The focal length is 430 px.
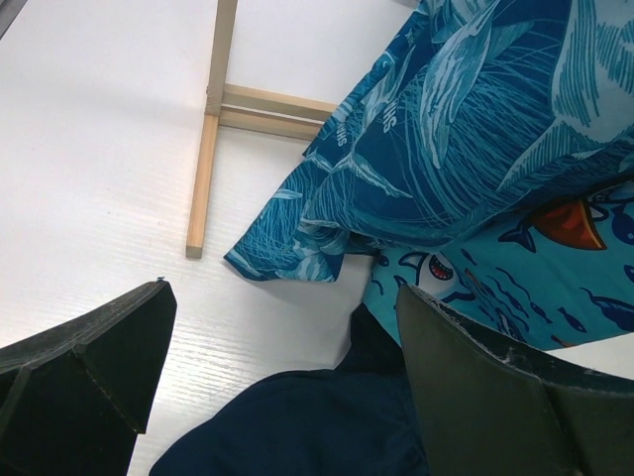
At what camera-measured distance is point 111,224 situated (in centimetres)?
32.4

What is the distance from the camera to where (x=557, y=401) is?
0.056m

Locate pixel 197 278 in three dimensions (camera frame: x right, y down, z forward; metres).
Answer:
(-0.093, 0.031, 0.329)

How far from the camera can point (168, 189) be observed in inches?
13.80

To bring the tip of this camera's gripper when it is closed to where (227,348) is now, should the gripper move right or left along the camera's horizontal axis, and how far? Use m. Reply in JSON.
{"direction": "left", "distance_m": 0.055}

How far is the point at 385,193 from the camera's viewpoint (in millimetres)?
177

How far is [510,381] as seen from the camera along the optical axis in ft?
0.226

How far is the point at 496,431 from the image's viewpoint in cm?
7.3

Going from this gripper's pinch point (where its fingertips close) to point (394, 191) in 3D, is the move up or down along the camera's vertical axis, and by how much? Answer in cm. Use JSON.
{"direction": "up", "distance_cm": 3.7}

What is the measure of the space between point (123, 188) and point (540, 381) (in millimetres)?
338

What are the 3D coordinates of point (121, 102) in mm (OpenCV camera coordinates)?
(-172, -119, 370)

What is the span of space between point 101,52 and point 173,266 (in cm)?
22.0

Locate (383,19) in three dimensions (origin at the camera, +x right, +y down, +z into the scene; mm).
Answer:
(80, -264, 523)

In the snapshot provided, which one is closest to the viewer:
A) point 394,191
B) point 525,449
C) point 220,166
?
point 525,449

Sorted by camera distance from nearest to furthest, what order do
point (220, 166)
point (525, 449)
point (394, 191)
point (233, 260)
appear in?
point (525, 449) < point (394, 191) < point (233, 260) < point (220, 166)

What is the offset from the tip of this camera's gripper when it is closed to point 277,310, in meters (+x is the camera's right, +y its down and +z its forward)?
(-0.019, 0.039, 0.189)

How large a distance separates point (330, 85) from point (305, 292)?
8.97 inches

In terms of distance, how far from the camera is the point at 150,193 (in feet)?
1.129

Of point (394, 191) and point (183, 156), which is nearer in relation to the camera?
point (394, 191)

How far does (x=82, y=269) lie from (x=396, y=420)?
0.822 ft

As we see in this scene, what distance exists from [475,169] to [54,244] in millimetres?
295

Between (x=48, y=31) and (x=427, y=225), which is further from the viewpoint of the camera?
(x=48, y=31)

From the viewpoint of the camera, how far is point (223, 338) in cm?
31.6

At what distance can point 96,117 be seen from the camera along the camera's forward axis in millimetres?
357

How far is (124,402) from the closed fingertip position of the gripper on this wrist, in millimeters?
62

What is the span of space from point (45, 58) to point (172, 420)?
326 mm

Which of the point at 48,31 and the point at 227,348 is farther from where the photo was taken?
the point at 48,31
